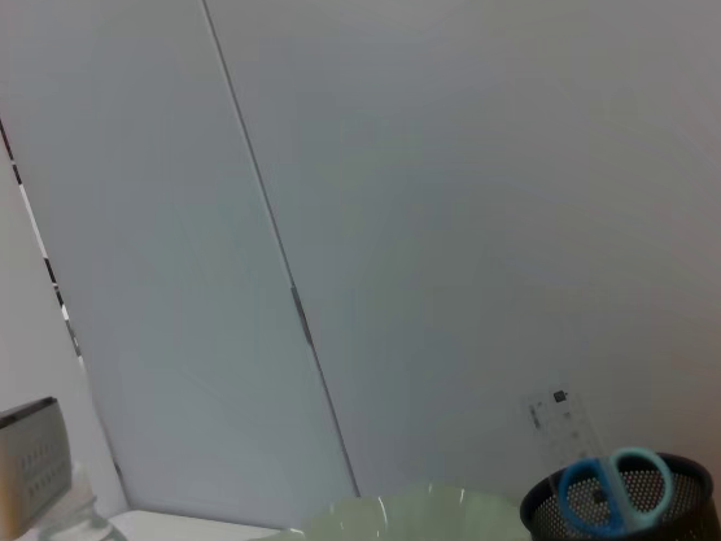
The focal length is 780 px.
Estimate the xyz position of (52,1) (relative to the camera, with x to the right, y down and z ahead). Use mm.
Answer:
(-284, -248, 728)

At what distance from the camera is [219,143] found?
2.022 feet

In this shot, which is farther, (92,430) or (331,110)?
(92,430)

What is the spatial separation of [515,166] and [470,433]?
18.6 centimetres

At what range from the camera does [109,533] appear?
0.384 metres

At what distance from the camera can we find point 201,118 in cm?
62.3

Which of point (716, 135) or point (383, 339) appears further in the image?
point (383, 339)

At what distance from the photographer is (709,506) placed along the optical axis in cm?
32.4

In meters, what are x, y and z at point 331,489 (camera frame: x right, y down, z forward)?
(-0.024, 0.180, 0.645)

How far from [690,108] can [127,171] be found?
50.7 cm

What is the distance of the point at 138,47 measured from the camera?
0.655 metres

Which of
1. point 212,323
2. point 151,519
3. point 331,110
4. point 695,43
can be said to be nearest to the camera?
point 695,43

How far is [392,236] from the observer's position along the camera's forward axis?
0.520 meters

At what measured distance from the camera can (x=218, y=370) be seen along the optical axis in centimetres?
71.1

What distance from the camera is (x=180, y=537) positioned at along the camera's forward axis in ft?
2.526

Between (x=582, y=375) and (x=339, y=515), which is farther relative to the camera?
(x=339, y=515)

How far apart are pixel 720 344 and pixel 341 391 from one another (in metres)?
0.287

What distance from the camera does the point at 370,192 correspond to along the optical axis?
52.2cm

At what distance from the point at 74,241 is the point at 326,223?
1.276 ft

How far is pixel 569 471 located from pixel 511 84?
20.5cm

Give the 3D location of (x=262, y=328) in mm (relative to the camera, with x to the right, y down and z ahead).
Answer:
(-81, 48, 648)

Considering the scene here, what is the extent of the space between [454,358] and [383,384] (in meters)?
0.074

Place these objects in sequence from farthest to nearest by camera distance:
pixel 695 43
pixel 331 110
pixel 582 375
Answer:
pixel 331 110 > pixel 582 375 > pixel 695 43
